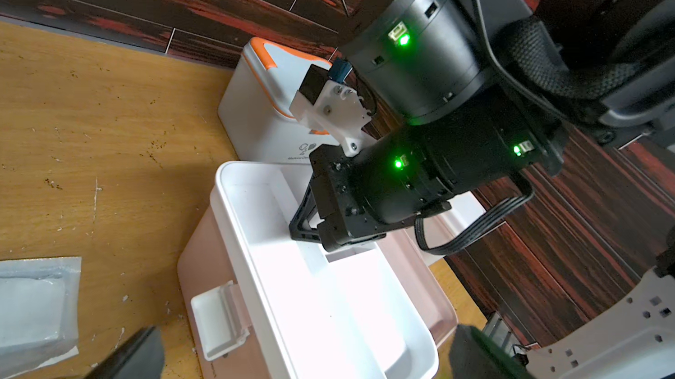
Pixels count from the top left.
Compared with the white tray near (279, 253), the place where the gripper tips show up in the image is lower.
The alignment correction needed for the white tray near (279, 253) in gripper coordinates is 2 cm left and 10 cm down.
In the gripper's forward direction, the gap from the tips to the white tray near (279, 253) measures 15 cm.
